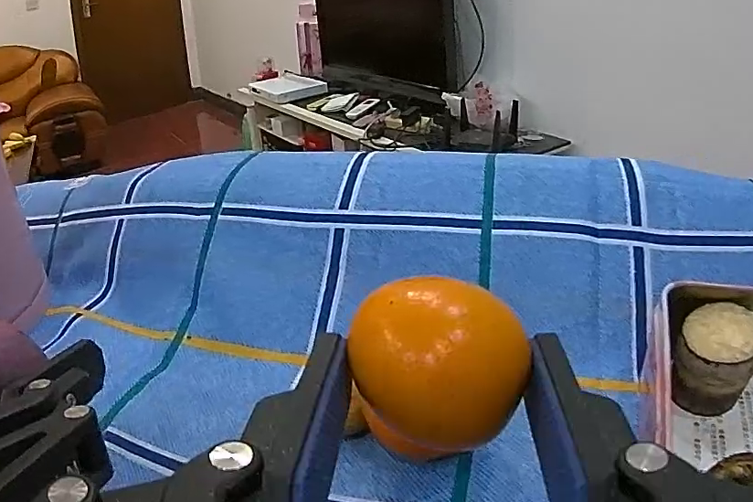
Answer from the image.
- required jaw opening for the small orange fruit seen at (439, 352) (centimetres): 4
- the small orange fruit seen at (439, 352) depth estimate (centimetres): 10
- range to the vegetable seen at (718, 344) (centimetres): 20
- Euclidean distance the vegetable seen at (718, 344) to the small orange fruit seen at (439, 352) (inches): 6
